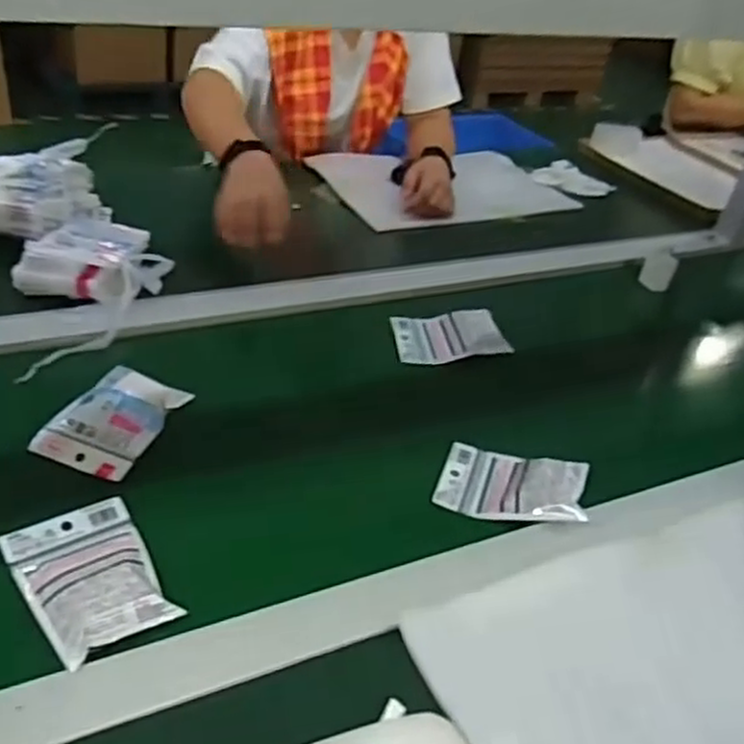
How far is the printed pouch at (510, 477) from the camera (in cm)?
72.9
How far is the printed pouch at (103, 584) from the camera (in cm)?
58.2
